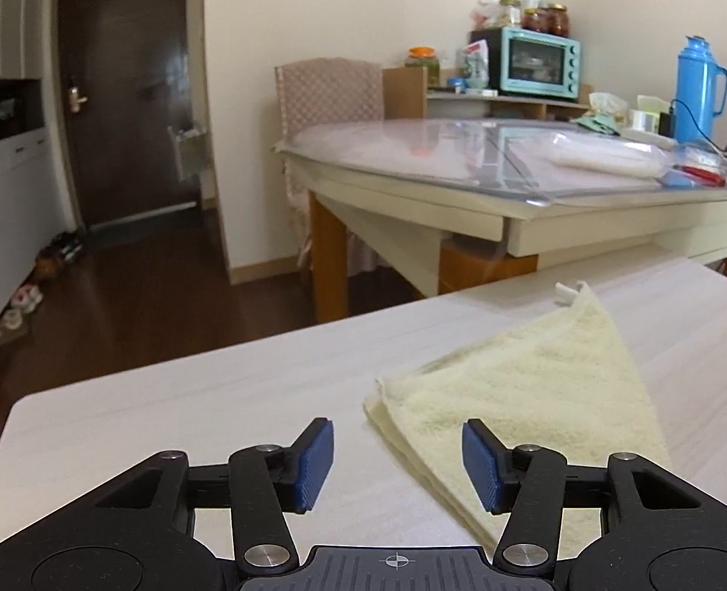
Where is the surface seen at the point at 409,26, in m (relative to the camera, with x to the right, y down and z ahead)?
(0.169, -1.133, 1.592)

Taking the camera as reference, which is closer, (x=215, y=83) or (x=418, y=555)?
(x=418, y=555)

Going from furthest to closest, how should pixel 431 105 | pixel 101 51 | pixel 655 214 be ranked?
1. pixel 101 51
2. pixel 431 105
3. pixel 655 214

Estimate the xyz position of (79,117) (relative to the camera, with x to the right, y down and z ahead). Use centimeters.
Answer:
(-200.1, -126.4, 242.4)

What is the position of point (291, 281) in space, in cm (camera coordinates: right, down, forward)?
(-30.8, -6.3, 187.0)

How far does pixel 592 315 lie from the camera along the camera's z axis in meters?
0.360

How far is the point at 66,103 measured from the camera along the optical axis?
2.348 metres

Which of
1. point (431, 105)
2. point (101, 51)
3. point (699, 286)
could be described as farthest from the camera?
point (101, 51)

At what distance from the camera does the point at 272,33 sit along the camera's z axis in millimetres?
1459

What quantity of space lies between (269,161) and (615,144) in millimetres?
1415

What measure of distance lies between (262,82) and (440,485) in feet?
5.478

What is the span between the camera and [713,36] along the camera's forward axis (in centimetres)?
98.0

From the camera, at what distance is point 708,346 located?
0.303 meters

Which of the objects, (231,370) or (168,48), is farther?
(168,48)

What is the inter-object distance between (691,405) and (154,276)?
218.4 centimetres

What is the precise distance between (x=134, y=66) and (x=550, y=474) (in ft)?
10.766

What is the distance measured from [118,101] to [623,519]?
329.9cm

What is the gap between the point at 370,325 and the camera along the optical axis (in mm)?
369

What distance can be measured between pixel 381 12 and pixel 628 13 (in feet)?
3.367

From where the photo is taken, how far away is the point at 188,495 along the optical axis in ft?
0.276

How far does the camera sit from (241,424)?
26.8 centimetres

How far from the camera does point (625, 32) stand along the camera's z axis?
132.8cm
